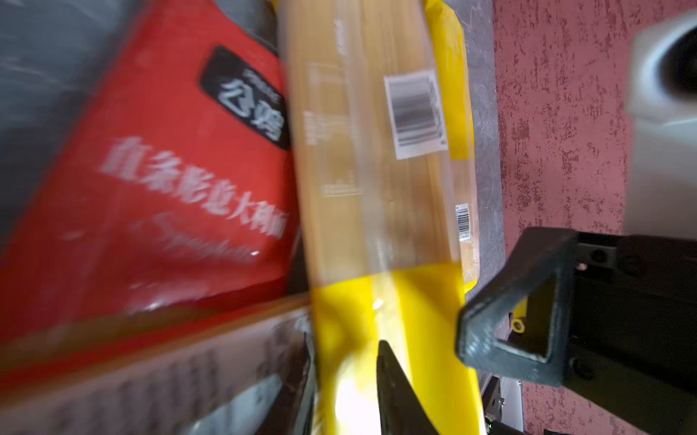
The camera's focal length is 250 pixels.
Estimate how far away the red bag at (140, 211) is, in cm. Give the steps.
Actual span: about 7.3 cm
Opposite edges: (119, 56), (154, 308)
Apparent span = sqrt((154 - 119)^2 + (308 - 56)^2) = 254 px
Depth = focal length * actual span / apparent span = 250 * 7.3 / 254 = 7.2 cm
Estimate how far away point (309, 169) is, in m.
0.100
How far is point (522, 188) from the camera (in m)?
0.540
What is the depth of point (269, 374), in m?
0.083
